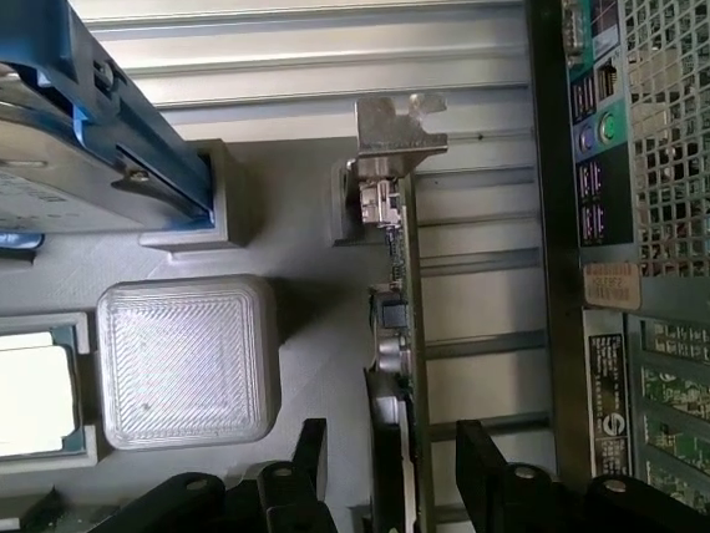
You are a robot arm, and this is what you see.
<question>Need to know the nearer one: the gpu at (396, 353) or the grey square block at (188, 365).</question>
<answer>grey square block</answer>
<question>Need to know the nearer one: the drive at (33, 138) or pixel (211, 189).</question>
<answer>drive at (33, 138)</answer>
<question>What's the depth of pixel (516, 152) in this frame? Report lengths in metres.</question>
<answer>0.234</answer>
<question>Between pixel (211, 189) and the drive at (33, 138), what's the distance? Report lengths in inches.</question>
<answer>3.5</answer>
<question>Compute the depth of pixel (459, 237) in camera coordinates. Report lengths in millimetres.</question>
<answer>233</answer>
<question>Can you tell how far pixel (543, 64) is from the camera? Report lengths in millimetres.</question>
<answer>217</answer>
